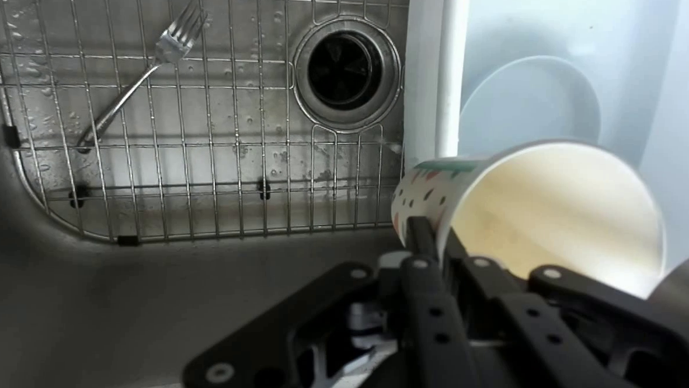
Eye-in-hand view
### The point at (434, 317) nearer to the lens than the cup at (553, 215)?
Yes

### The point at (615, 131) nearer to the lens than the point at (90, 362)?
No

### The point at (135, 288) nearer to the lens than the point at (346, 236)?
Yes

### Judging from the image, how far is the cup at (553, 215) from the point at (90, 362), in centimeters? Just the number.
33.8

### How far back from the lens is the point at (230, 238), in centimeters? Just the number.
49.5

